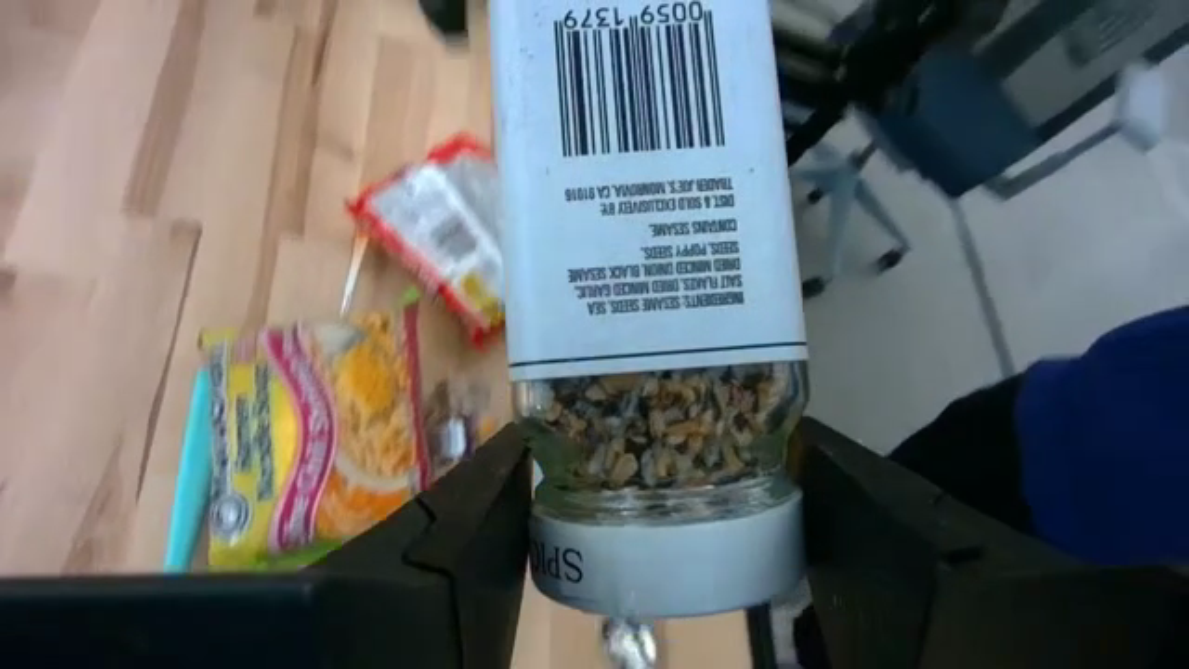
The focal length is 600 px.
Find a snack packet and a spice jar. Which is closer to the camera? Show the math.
Snack packet: at (320, 461), depth ≈ 30.5 cm
Spice jar: at (658, 368), depth ≈ 8.1 cm
Compare the depths: 8.1 < 30.5
Closer to the camera: spice jar
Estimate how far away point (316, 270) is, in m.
0.39
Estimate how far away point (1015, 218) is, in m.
2.31
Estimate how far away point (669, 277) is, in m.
0.08
